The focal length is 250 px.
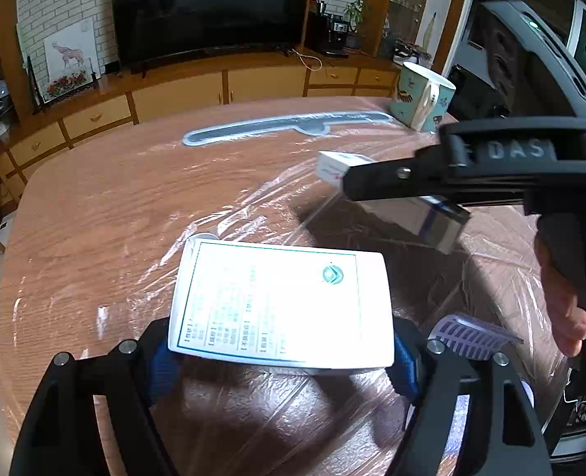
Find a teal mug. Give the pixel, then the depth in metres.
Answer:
(423, 96), 0.260 metres

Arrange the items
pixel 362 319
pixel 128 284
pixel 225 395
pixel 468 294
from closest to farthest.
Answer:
1. pixel 362 319
2. pixel 225 395
3. pixel 128 284
4. pixel 468 294

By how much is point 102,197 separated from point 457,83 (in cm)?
382.7

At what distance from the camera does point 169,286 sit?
0.459 feet

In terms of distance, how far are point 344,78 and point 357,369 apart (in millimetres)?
2042

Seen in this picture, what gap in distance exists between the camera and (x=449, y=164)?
7.4 cm

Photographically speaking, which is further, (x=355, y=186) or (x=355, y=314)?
(x=355, y=186)

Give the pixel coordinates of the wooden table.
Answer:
(97, 220)

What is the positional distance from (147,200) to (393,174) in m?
0.176

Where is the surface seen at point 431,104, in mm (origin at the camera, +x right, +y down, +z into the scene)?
(183, -172, 262)

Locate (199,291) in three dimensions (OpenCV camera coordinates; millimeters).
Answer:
(-34, 20, 87)

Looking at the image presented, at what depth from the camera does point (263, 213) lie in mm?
182

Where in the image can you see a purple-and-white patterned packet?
[473, 335]

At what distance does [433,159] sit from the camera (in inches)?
3.62

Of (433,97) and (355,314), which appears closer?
(355,314)

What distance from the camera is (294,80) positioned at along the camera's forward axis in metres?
1.489

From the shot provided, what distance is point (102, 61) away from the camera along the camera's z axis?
1.043 meters

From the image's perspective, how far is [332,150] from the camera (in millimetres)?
241

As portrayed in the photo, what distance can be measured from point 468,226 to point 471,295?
0.259 ft

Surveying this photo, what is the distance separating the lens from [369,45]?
69.92 inches
